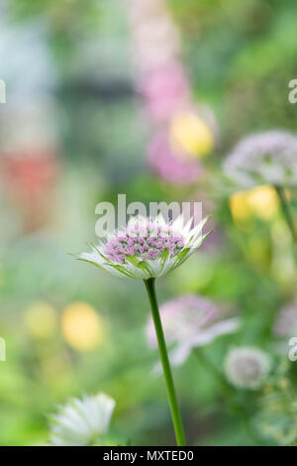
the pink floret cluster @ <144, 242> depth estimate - 8 inches
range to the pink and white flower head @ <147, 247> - 8 inches
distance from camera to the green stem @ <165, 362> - 8 inches
